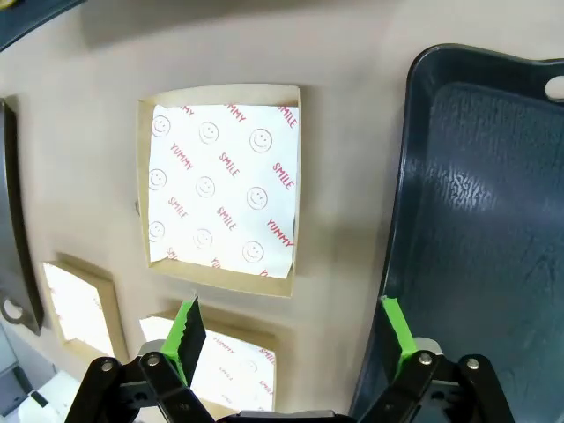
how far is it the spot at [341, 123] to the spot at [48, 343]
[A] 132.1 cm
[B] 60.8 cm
[B] 60.8 cm

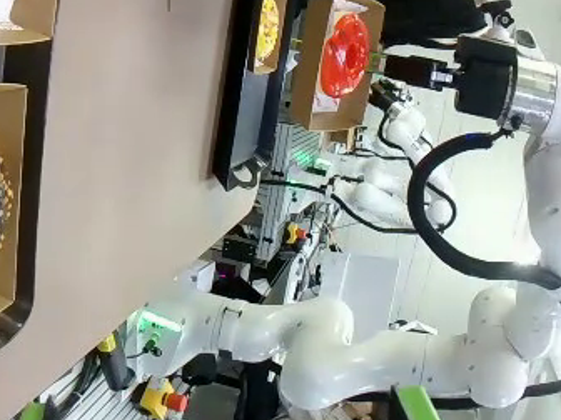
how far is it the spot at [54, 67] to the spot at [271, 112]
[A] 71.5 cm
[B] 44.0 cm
[A] 71.5 cm

